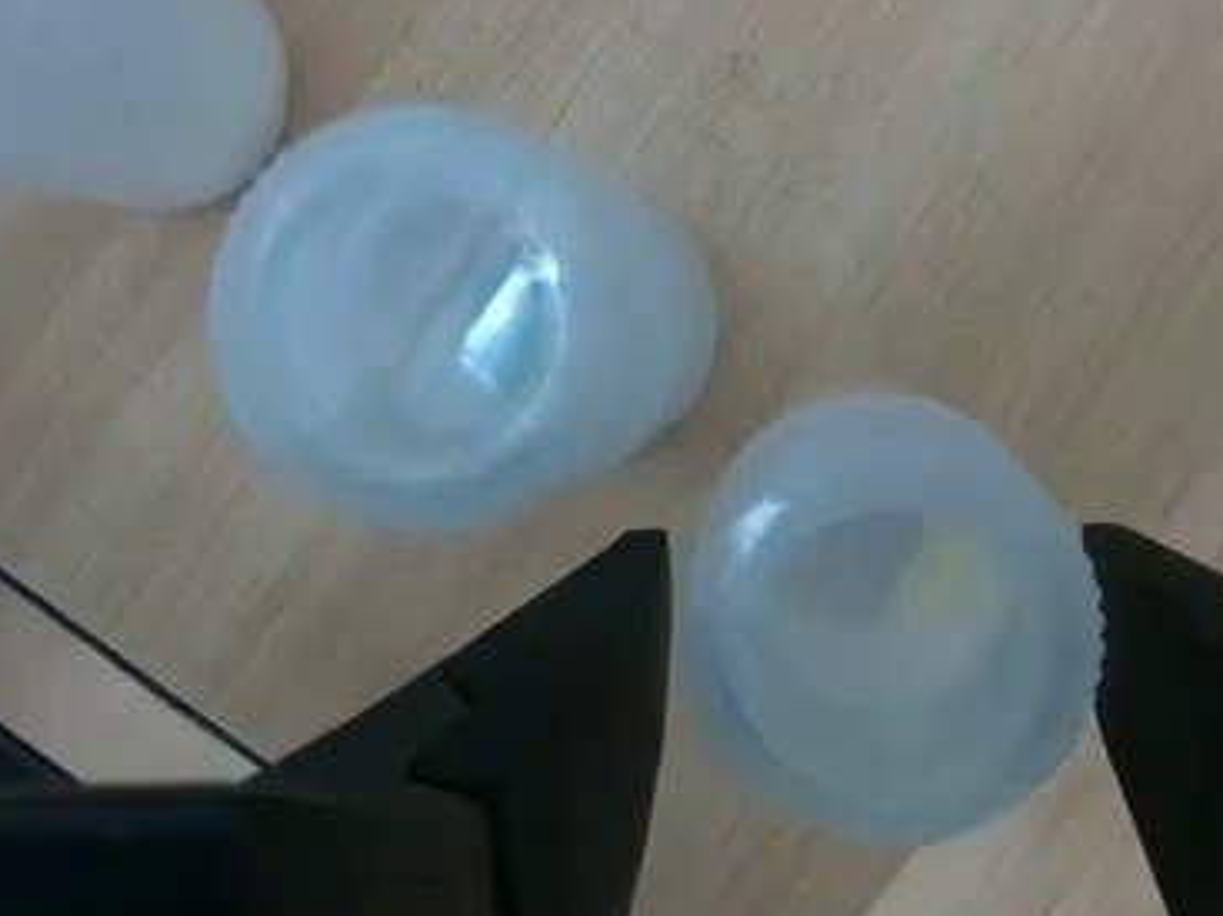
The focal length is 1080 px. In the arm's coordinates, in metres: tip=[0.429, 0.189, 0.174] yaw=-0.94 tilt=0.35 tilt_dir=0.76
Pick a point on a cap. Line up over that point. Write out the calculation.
Cap: at (1064, 617)
Where the gripper would land: (864, 539)
Gap right in the image ≈ 0.017 m
Gap up in the image ≈ -0.002 m
Image right, in the arm's axes = (cos(yaw), sin(yaw)) = (cos(-0.94), sin(-0.94)) = (0.590, -0.808)
Image up, in the arm's axes = (-sin(yaw), cos(yaw)) = (0.808, 0.590)
Move = gap right · image right + gap up · image up = 0.017 · (0.590, -0.808) + (-0.002) · (0.808, 0.590) = (0.008, -0.015) m
Goal = tip + move = (0.429, 0.189) + (0.008, -0.015) = (0.437, 0.174) m
Distance to move = √(0.008² + (-0.015)²) = 0.017 m
Lined up before moving (within 0.02 m)? 0.017 < 0.02, so yes
